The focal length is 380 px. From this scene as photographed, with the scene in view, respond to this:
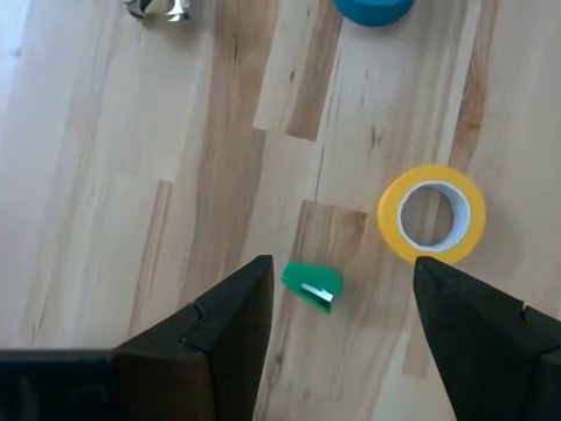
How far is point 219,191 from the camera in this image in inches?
10.33

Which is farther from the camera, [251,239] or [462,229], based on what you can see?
[251,239]

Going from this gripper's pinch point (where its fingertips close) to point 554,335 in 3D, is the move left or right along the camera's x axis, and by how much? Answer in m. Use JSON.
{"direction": "right", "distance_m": 0.027}

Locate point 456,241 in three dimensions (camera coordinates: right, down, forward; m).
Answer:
(0.105, 0.018, 0.217)

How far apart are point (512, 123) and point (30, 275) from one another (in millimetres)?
347

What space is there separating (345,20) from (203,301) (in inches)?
9.47

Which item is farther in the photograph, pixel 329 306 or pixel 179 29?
pixel 179 29

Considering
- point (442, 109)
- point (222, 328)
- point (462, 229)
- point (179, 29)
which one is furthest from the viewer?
point (179, 29)

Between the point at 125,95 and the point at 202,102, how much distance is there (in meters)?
0.06

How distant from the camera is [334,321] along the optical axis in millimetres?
249

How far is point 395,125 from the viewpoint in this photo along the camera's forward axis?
0.25 m

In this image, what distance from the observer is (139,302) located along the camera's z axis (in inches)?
10.49

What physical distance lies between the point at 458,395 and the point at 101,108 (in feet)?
0.92

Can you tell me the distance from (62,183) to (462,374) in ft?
0.92

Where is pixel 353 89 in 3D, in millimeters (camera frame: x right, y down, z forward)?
(50, -82, 254)

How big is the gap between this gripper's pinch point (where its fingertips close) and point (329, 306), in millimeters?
134

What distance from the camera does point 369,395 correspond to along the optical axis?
9.63 inches

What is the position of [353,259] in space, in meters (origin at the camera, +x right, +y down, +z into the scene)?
(0.049, 0.032, 0.249)

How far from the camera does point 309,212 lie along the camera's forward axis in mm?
254

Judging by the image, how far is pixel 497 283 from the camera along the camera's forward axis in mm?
237

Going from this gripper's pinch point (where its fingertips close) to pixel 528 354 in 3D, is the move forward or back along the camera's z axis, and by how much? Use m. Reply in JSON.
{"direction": "back", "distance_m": 0.052}

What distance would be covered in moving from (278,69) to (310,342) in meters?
0.19

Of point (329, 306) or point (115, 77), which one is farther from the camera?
point (115, 77)

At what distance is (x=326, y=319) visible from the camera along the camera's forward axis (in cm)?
25.0

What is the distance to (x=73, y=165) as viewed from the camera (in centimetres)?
27.6

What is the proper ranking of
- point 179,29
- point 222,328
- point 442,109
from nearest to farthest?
point 222,328
point 442,109
point 179,29

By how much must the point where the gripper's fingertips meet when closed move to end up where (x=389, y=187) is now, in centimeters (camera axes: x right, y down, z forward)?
(4.9, -3.4, 12.1)
